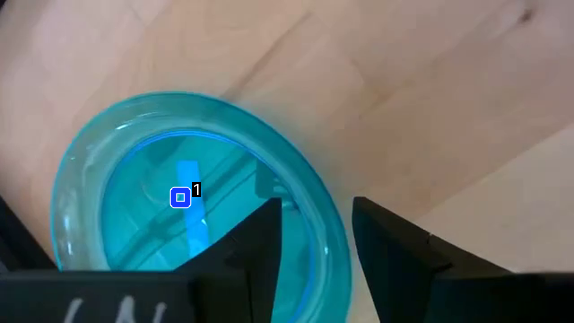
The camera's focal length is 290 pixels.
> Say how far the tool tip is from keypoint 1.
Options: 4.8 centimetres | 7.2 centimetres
7.2 centimetres
